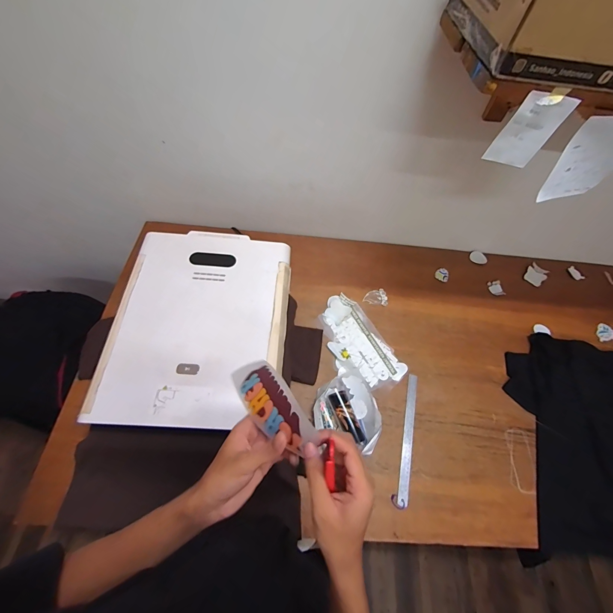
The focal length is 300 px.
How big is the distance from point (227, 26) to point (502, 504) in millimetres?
1276

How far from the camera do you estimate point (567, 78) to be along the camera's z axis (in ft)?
1.309

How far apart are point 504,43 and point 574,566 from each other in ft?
6.820

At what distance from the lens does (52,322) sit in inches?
53.31

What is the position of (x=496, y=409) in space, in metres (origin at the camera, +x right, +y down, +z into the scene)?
(0.549, 0.296, 0.861)

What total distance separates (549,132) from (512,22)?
175mm

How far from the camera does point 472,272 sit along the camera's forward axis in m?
1.103

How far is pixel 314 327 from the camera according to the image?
3.027 feet

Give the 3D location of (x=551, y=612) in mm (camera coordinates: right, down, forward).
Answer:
(1081, 1347, 1312)

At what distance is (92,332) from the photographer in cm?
84.8

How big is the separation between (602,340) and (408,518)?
2.945ft

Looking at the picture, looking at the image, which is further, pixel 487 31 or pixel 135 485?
pixel 135 485

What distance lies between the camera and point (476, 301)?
1.033 m

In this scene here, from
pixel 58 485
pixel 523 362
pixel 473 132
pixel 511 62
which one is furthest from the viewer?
pixel 523 362

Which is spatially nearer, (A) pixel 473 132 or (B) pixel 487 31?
(B) pixel 487 31

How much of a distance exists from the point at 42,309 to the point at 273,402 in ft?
4.618

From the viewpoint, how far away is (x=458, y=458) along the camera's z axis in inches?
31.08

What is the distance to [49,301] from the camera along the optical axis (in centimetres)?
123.4

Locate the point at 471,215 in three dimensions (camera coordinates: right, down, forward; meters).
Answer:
(0.565, -0.310, 1.017)

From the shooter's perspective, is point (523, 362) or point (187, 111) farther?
point (523, 362)

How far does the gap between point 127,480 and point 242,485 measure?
0.567 metres

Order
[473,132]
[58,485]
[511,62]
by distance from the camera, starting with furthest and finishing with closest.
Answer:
[473,132]
[58,485]
[511,62]

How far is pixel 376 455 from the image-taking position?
779 millimetres
